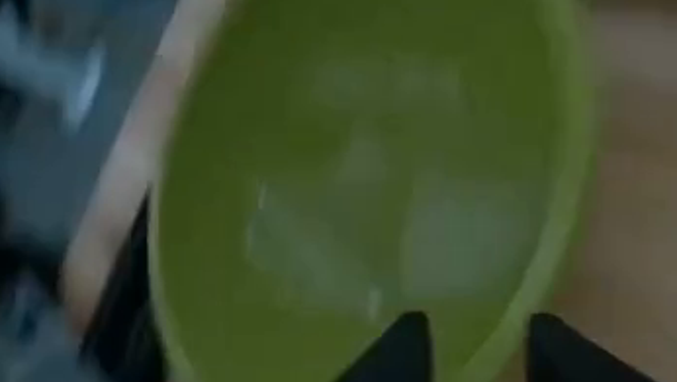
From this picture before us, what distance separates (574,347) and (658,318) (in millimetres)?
122

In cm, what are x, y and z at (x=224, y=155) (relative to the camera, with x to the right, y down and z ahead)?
(-4.6, -1.4, 27.2)

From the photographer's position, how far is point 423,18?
23.5 cm

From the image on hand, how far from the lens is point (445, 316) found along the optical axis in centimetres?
22.3

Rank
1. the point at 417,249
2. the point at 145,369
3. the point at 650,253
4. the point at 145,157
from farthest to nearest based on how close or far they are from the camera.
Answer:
the point at 145,157 > the point at 145,369 > the point at 417,249 > the point at 650,253

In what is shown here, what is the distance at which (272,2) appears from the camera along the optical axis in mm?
253

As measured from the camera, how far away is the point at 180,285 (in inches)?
9.98

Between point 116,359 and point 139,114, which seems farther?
point 139,114

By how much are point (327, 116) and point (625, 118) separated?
11.8cm

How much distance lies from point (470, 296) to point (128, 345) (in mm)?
230

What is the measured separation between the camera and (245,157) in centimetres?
27.4

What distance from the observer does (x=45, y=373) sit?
0.404 meters

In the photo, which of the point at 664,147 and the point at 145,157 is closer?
the point at 664,147

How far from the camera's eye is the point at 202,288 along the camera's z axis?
0.257 m

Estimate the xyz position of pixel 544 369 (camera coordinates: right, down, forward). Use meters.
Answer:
(0.031, 0.027, 0.091)

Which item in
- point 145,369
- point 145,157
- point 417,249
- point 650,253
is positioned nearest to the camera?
point 650,253

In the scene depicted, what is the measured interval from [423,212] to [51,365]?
0.279 m

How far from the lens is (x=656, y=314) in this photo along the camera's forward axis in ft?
0.610

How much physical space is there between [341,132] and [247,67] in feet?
0.149

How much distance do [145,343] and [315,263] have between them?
15.0cm

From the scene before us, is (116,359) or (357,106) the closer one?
(357,106)

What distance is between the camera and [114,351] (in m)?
0.377

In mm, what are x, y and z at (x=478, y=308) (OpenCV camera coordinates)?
(48, 40, 213)
